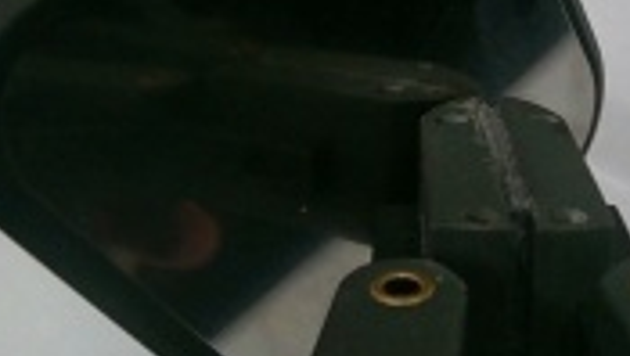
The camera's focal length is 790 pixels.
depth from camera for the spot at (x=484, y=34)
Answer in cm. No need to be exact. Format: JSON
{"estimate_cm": 15}
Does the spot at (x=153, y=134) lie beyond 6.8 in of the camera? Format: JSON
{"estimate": false}
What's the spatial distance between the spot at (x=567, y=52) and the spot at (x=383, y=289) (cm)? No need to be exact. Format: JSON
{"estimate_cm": 11}
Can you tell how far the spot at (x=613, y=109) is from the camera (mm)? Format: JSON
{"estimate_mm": 226}
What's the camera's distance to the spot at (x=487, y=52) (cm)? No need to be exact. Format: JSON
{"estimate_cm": 15}
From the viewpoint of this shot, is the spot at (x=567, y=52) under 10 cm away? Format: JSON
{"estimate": false}
